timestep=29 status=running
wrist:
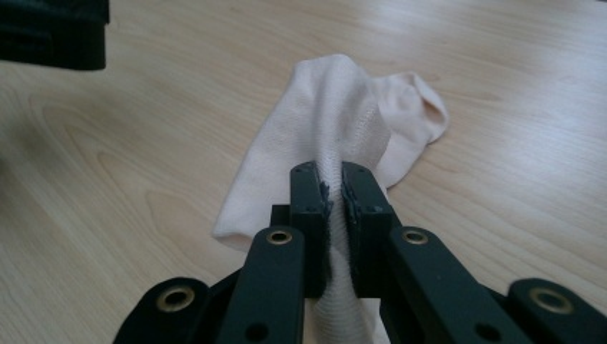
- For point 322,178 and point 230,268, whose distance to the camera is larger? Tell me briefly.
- That's point 230,268.
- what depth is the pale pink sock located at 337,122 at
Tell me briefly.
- Looks like 11.5 cm.
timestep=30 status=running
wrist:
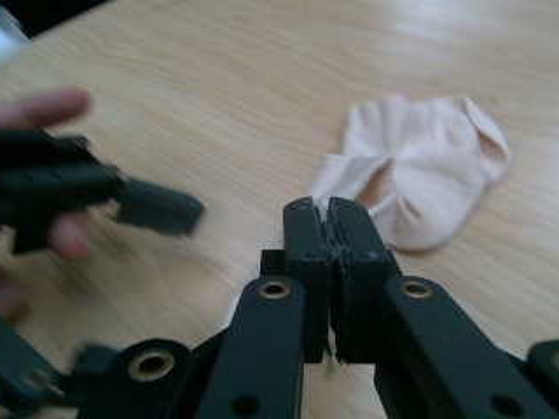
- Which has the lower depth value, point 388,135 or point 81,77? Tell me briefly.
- Point 388,135.
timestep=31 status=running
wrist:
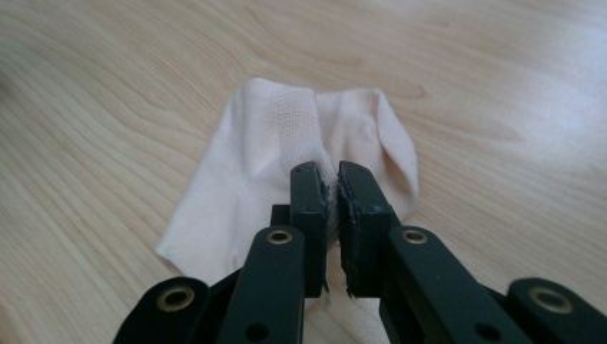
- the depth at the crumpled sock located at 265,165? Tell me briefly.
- Roughly 11.1 cm from the viewpoint.
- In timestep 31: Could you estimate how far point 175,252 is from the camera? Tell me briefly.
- That's 11.3 cm.
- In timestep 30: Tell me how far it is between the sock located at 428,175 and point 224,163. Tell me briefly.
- Close to 12.6 cm.
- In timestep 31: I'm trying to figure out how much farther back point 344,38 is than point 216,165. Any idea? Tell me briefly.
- Point 344,38 is 7.5 cm farther back.
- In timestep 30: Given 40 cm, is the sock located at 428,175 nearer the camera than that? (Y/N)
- Y
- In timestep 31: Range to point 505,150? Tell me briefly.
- Looks like 14.6 cm.
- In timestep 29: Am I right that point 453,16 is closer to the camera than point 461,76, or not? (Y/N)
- N
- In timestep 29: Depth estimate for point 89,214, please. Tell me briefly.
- Roughly 18.6 cm.
